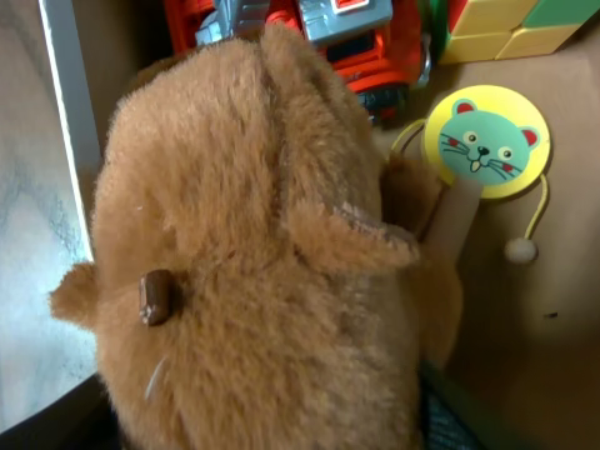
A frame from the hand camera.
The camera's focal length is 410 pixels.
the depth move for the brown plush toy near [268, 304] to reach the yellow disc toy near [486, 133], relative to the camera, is farther
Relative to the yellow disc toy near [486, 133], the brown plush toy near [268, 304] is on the left in the image.
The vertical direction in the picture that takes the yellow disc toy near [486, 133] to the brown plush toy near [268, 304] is down.
